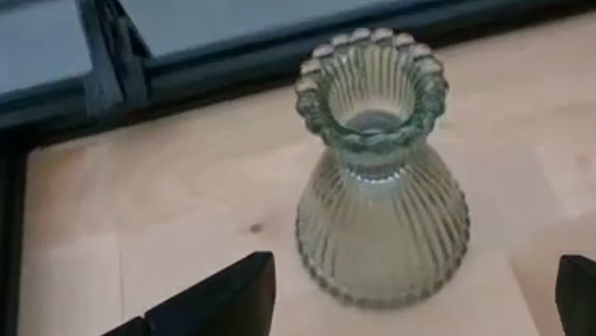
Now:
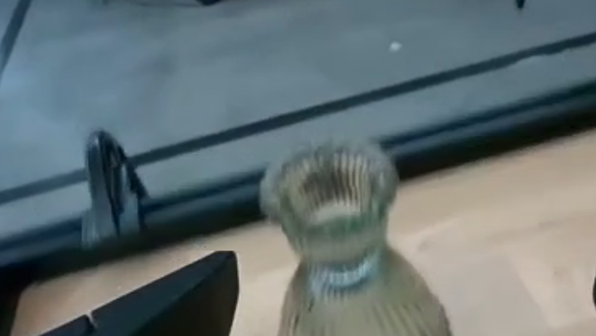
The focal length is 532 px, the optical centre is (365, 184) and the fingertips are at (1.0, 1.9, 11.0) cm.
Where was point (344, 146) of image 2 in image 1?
[386, 41]
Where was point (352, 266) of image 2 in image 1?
[387, 170]
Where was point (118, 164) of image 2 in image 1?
[115, 18]
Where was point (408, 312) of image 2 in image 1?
[435, 208]
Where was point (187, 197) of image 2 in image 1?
[195, 61]
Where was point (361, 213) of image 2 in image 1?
[403, 124]
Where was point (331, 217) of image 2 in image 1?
[369, 122]
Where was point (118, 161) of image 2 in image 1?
[115, 15]
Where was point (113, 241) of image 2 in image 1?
[120, 108]
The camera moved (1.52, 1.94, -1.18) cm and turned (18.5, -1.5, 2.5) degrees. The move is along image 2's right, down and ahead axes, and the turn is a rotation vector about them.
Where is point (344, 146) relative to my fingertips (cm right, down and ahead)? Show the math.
In image 1: (386, 41)
Lens distortion: small
Without the rotation = (386, 41) rotated by (-18.5, 1.5, -2.5) degrees = (397, 215)
Parallax in y = 215 − 146 = 69 px
Pixels from centre = 215 − 184 = 31 px
Depth = (focal length × move down − pixels from centre × move ahead) ÷ parallax = (532 × 1.94 − 31 × (-1.18)) ÷ 69 = (1032.08 − (-36.58)) ÷ 69 = 1068.66 ÷ 69 = 15.5 cm
Right of the camera = (x − centre x) × depth ÷ focal length = (344 − 365) × 15.5 ÷ 532 = -0.6 cm
Down from the camera = (y − centre y) × depth ÷ focal length = (146 − 184) × 15.5 ÷ 532 = -1.1 cm
From the fingertips = (right, down, depth) − fingertips = (-0.6, -1.1, 15.5) − (1.0, 1.9, 11.0) = (-1.6, -3.0, 4.5) cm
If I closed now, would that point be between the fingertips? no
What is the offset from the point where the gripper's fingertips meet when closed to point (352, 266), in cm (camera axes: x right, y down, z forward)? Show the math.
In image 1: (387, 170)
Lens distortion: small
Without the rotation = (387, 170) rotated by (-18.5, 1.5, -2.5) degrees = (406, 345)
Parallax in y = 345 − 266 = 79 px
Pixels from centre = 345 − 184 = 161 px
Depth = (focal length × move down − pixels from centre × move ahead) ÷ parallax = (532 × 1.94 − 161 × (-1.18)) ÷ 79 = (1032.08 − (-189.98)) ÷ 79 = 1222.06 ÷ 79 = 15.5 cm
Right of the camera = (x − centre x) × depth ÷ focal length = (352 − 365) × 15.5 ÷ 532 = -0.4 cm
Down from the camera = (y − centre y) × depth ÷ focal length = (266 − 184) × 15.5 ÷ 532 = 2.4 cm
From the fingertips = (right, down, depth) − fingertips = (-0.4, 2.4, 15.5) − (1.0, 1.9, 11.0) = (-1.4, 0.5, 4.5) cm
If I closed now, would that point be between the fingertips? no
